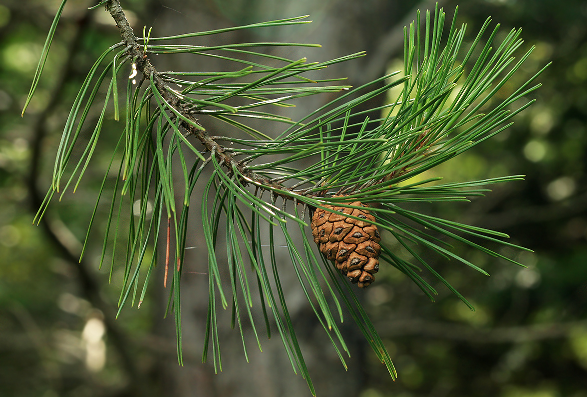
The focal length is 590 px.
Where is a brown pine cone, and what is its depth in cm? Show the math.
Position in the image: (349, 241)
Edge pixels: (325, 205), (374, 280)
Size in pixels = sqrt((374 - 325)^2 + (280 - 205)^2) = 90 px
Actual size ≈ 4.8 cm
Depth = focal length * actual size / size in pixels = 590 * 4.8 / 90 = 31.5 cm
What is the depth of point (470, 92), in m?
0.317
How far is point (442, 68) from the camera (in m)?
0.313
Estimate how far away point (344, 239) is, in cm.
31.6
